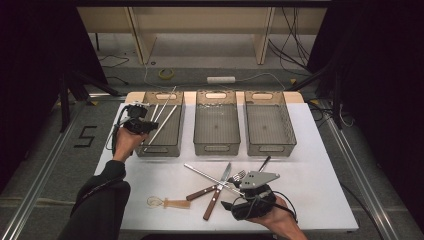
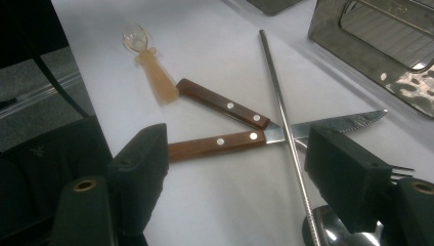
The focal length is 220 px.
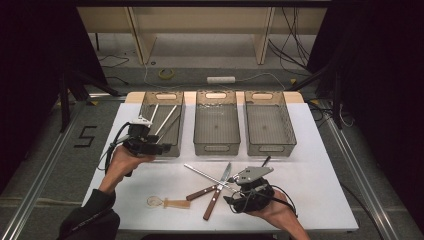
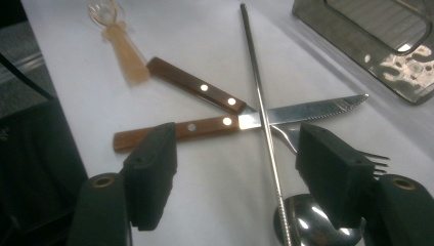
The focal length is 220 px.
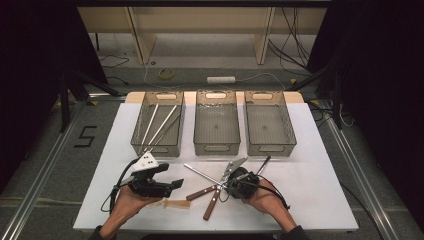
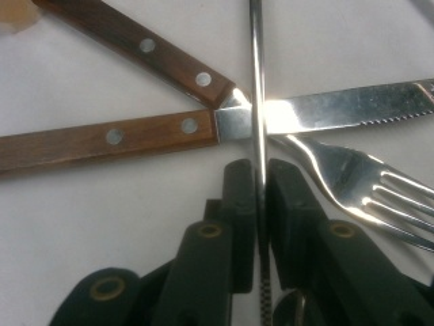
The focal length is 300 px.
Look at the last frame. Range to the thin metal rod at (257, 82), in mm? Approximately 118mm
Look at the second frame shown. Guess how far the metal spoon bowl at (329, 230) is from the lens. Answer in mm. Approximately 147mm
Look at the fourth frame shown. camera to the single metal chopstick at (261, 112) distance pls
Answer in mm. Approximately 177mm
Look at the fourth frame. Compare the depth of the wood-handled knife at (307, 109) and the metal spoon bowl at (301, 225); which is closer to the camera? The metal spoon bowl
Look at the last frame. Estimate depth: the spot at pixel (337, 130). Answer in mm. Approximately 114mm
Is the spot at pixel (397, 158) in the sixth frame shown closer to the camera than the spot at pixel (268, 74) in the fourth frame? Yes
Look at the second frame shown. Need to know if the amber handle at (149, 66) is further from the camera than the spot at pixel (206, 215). Yes
